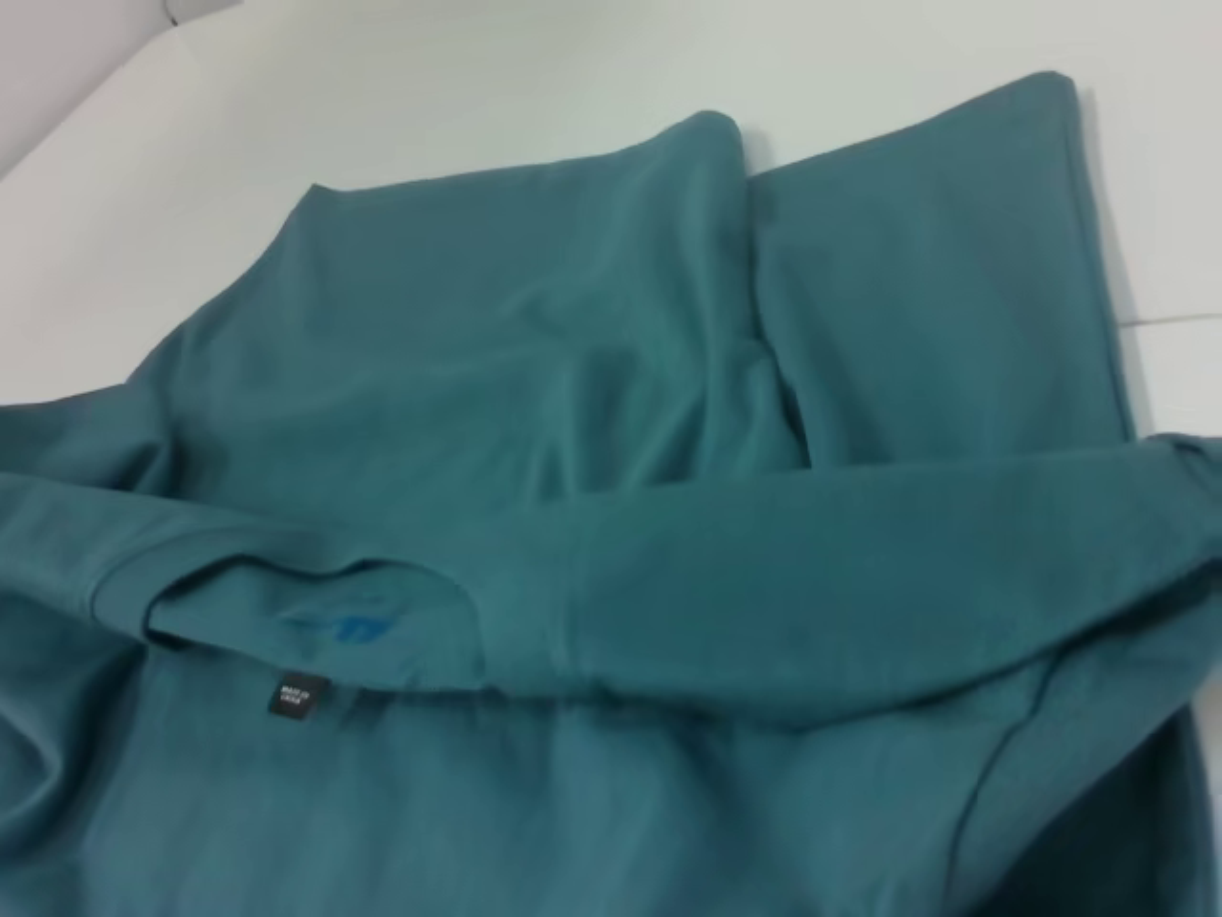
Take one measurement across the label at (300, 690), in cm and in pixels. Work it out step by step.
Physical size ≈ 1.5 cm
Opposite edges: (293, 719), (305, 675)
Apparent size = √((305 - 293)² + (719 - 675)²) = 46 px
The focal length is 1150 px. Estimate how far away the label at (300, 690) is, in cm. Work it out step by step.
Depth = focal length · physical size / apparent size = 1150 · 1.5 / 46 = 37.5 cm
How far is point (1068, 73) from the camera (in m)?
0.470
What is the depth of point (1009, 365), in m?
0.361
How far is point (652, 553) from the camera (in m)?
0.349
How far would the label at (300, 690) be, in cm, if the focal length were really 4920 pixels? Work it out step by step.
Depth = focal length · physical size / apparent size = 4920 · 1.5 / 46 = 160.4 cm
